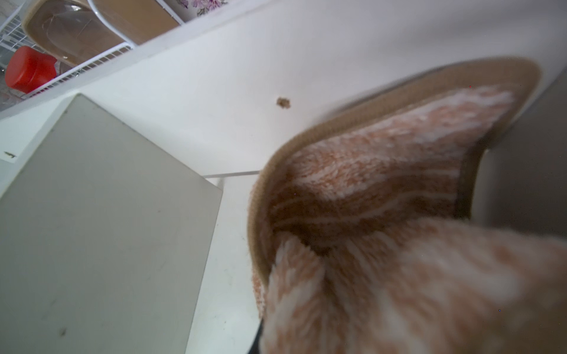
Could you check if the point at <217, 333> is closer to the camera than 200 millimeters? yes
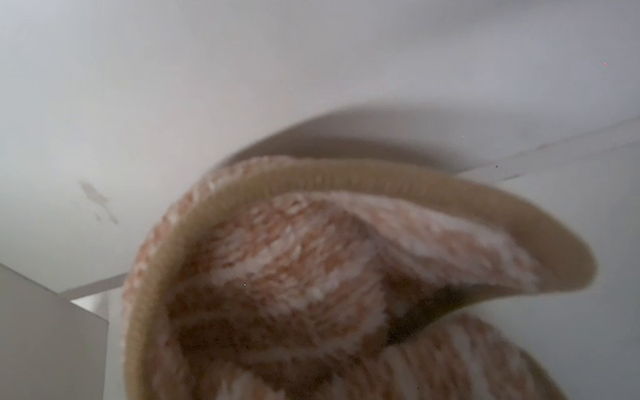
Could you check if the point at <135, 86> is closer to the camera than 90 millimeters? yes
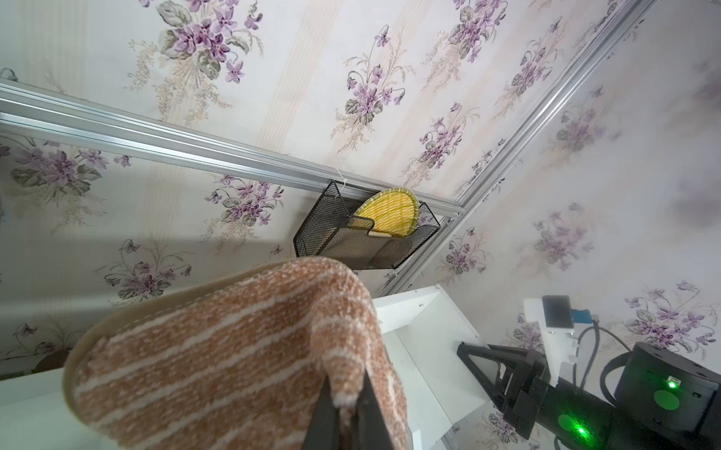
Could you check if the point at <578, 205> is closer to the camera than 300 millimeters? no
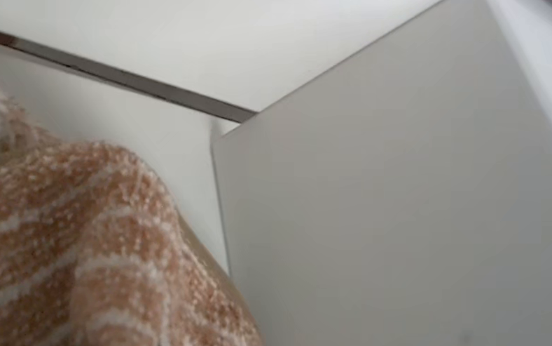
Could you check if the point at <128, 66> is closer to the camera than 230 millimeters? yes
